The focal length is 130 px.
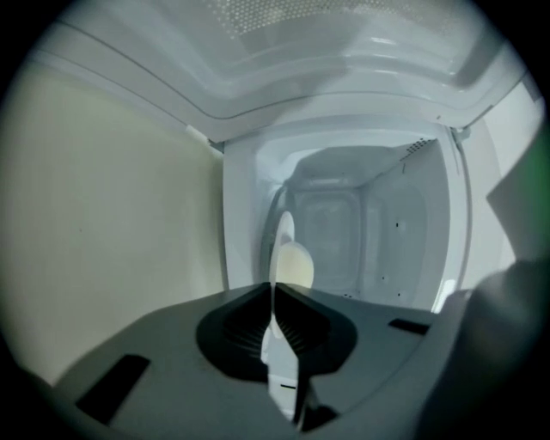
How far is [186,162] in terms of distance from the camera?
97 mm

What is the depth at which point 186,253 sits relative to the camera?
0.10 metres

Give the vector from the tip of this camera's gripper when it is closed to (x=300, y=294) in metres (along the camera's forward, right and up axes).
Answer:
(-0.031, 0.009, 0.003)

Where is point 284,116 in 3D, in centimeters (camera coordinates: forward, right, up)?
(7.5, 0.7, 7.1)

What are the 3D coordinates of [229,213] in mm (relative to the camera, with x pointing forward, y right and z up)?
(115, -42, 6)

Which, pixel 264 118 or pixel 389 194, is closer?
pixel 264 118

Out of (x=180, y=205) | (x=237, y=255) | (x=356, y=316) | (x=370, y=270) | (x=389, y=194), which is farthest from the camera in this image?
(x=370, y=270)

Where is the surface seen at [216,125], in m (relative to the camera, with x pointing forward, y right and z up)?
(0.079, -0.044, 0.070)

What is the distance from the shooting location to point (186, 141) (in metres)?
0.09

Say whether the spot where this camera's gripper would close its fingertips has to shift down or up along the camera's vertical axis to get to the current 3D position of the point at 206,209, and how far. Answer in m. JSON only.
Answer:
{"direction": "up", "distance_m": 0.064}

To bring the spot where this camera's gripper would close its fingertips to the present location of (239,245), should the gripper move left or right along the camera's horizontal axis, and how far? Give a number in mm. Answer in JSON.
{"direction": "left", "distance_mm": 41}

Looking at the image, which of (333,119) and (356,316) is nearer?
(356,316)

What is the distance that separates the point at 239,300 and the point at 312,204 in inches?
11.83

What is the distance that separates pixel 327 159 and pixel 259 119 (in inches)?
5.59

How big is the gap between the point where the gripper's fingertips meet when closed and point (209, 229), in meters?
0.09

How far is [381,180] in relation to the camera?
0.656ft

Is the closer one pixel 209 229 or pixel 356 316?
pixel 356 316

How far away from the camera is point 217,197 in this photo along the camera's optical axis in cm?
13.6

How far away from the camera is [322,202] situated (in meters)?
0.32

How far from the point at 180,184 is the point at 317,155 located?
174mm

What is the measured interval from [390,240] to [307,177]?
0.21 m

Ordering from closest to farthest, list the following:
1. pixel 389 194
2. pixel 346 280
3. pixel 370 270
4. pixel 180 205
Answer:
pixel 180 205, pixel 389 194, pixel 370 270, pixel 346 280

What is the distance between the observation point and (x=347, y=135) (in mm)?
85

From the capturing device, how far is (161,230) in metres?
0.08

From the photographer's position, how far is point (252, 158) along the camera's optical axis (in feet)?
0.35

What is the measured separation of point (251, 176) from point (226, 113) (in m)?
0.05

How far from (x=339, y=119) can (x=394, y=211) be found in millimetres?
204
